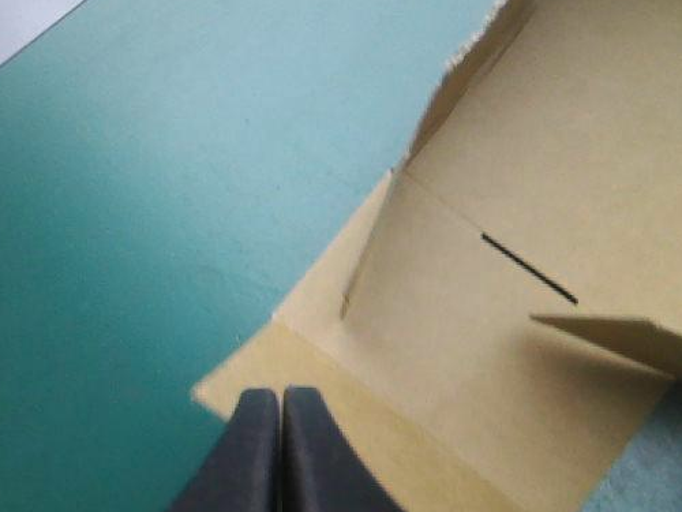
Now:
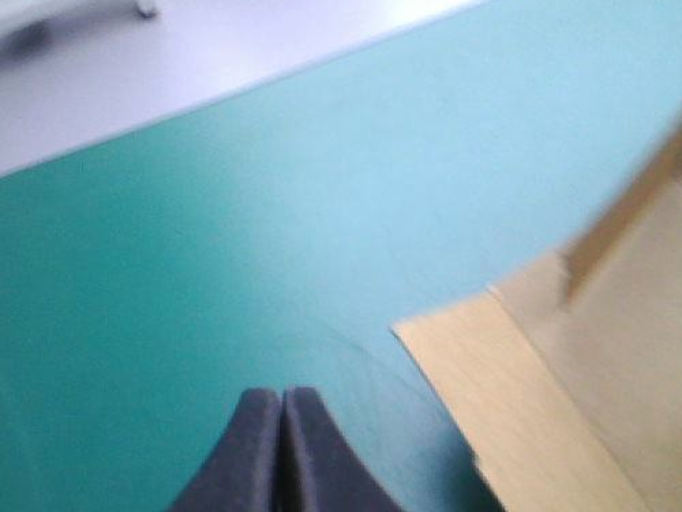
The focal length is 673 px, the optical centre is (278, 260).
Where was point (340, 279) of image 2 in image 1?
[173, 201]
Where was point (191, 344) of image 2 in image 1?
[53, 316]
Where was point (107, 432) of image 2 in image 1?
[3, 428]
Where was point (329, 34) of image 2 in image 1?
out of view
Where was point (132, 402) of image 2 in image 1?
[17, 391]
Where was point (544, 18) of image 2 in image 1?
out of view
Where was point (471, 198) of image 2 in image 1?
[269, 79]
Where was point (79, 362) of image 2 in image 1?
out of view
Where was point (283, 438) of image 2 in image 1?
on the gripper
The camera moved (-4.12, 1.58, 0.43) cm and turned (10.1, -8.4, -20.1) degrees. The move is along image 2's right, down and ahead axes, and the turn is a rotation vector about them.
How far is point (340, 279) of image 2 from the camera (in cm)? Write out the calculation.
Match in image 1: (173, 201)
Lens distortion: small
Without the rotation = (173, 201) rotated by (-10.1, 8.4, 20.1) degrees = (277, 303)
Disparity in x = 277 - 340 = -63 px
Pixels from centre = 277 - 278 = -1 px
Depth = (focal length * move right - pixels from centre * move ahead) / disparity = (673 * (-4.12) - (-1) * 0.43) / (-63) = (-2772.76 - (-0.43)) / (-63) = -2772.33 / (-63) = 44.0 cm
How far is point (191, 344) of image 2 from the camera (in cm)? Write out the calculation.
Match in image 1: (53, 316)
Lens distortion: small
Without the rotation = (53, 316) rotated by (-10.1, 8.4, 20.1) degrees = (128, 368)
Disparity in x = 128 - 191 = -63 px
Pixels from centre = 128 - 278 = -150 px
Depth = (focal length * move right - pixels from centre * move ahead) / disparity = (673 * (-4.12) - (-150) * 0.43) / (-63) = (-2772.76 - (-64.5)) / (-63) = -2708.26 / (-63) = 43.0 cm
